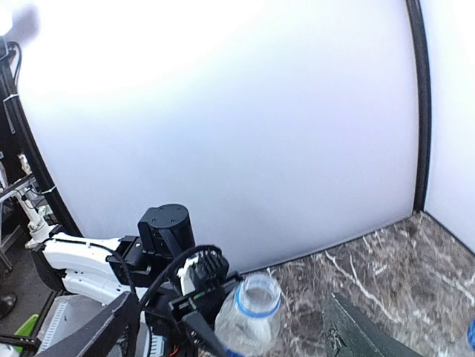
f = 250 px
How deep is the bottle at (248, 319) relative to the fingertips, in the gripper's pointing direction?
1.6 inches or so.

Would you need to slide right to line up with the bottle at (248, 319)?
yes

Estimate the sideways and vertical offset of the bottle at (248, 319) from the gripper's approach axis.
Move the gripper 0.5 inches to the right and 2.7 inches down.

